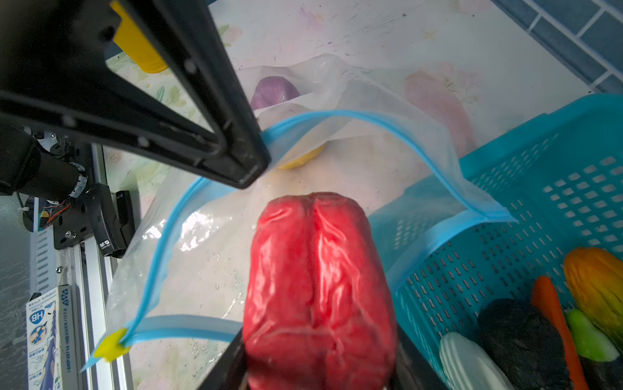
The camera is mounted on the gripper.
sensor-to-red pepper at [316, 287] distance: 7.3 centimetres.
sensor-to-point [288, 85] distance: 31.7 centimetres.
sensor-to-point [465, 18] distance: 36.3 centimetres.
